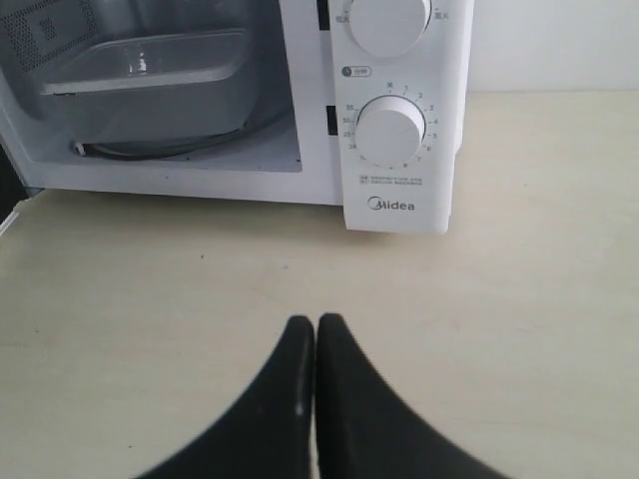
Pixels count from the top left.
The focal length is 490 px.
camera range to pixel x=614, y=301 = 34.2 cm
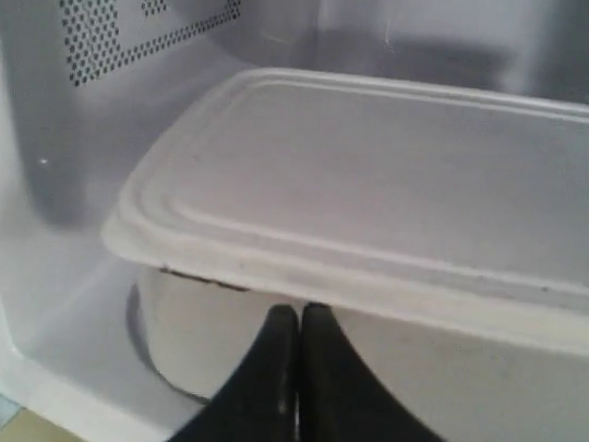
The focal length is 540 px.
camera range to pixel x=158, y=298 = 18.0 cm
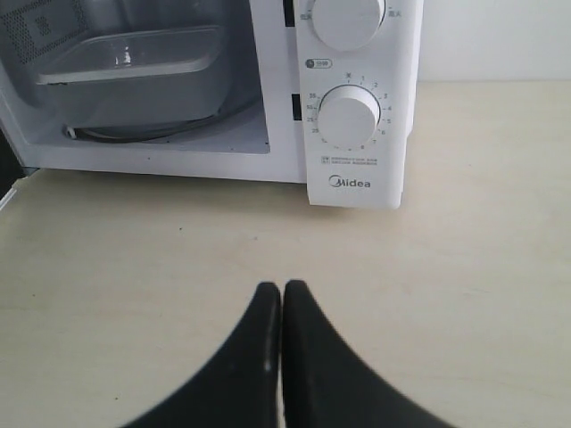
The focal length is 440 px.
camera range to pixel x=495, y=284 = 33.5 cm
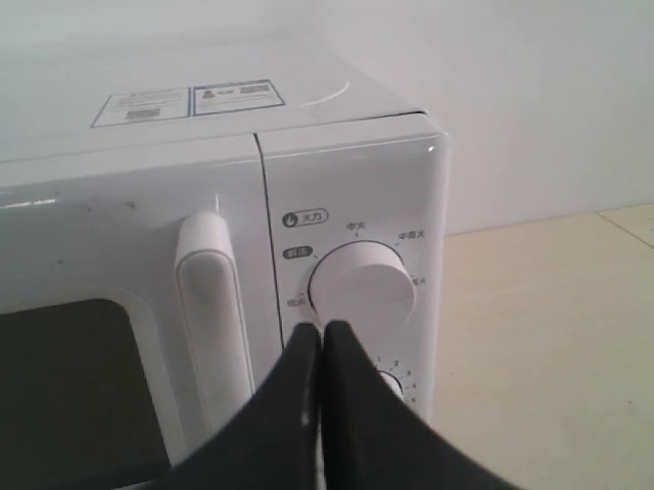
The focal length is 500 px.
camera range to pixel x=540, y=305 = 51.5 cm
